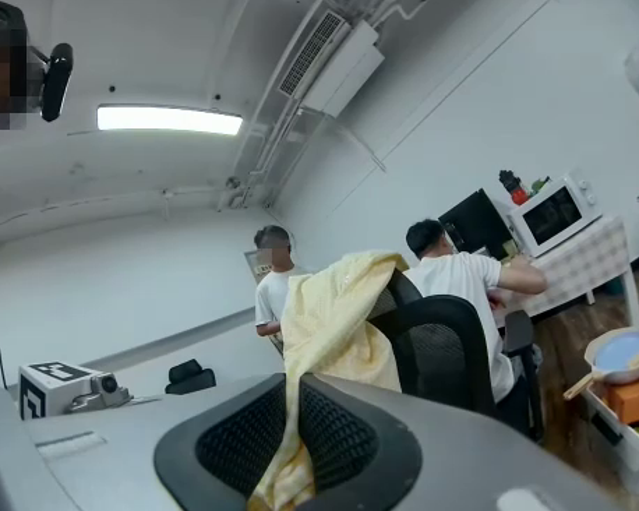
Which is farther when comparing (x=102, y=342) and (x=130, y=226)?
(x=130, y=226)

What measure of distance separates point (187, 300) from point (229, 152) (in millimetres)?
2013

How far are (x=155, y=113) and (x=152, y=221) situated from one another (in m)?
1.619

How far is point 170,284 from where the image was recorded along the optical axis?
2136 mm

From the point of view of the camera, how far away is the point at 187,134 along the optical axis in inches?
78.77

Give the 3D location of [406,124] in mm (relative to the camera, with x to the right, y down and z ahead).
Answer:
(943, -1379, 2014)

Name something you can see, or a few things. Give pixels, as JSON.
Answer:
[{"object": "chair", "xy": [444, 352]}]

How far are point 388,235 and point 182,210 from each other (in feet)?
9.282

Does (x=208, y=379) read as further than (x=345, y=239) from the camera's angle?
No

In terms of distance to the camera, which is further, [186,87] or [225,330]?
[225,330]

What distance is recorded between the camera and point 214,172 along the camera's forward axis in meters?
2.651

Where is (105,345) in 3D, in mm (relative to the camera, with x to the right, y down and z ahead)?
(-2177, 906, 1401)

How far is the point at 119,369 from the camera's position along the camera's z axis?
140.6 cm

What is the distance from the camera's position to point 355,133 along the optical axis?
242.0 centimetres

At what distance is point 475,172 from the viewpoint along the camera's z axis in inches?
67.13

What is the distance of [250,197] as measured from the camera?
327.7cm

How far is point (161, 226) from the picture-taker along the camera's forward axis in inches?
92.86

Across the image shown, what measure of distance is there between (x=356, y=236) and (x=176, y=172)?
250.6 cm
